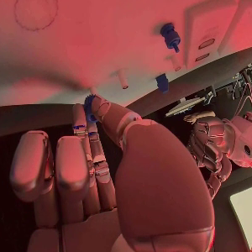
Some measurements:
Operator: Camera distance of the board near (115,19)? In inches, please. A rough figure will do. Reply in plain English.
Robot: From the viewpoint of this photo, the board near (115,19) is 3 inches away.
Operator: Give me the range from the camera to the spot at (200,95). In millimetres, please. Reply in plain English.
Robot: The estimated depth of the spot at (200,95) from the camera is 1316 millimetres.
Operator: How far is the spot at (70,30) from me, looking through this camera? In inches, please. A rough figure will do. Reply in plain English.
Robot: The spot at (70,30) appears at a camera distance of 2 inches.
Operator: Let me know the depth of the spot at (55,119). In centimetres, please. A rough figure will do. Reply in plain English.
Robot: Looking through the camera, the spot at (55,119) is about 19 centimetres away.
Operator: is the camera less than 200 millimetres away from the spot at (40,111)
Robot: Yes
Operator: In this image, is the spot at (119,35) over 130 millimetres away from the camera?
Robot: No
